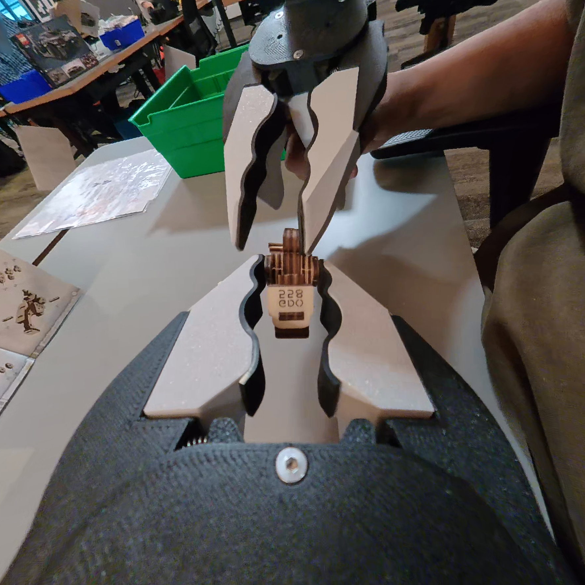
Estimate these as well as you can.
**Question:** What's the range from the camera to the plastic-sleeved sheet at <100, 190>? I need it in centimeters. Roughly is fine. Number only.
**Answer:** 51

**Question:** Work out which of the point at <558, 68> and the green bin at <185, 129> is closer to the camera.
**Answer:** point at <558, 68>

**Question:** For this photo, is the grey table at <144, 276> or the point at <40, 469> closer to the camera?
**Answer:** point at <40, 469>

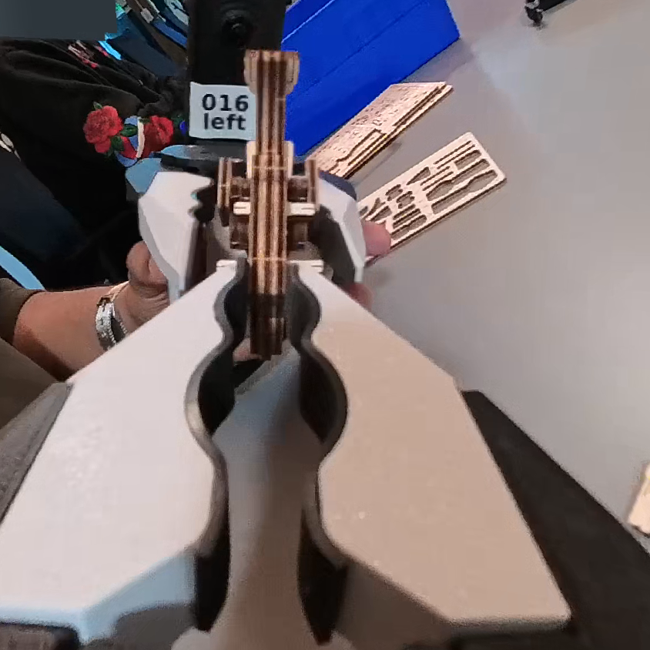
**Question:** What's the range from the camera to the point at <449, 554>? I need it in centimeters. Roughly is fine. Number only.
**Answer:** 7

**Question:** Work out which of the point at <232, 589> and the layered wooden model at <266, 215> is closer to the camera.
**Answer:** layered wooden model at <266, 215>

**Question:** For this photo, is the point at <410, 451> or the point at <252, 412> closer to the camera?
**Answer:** point at <410, 451>

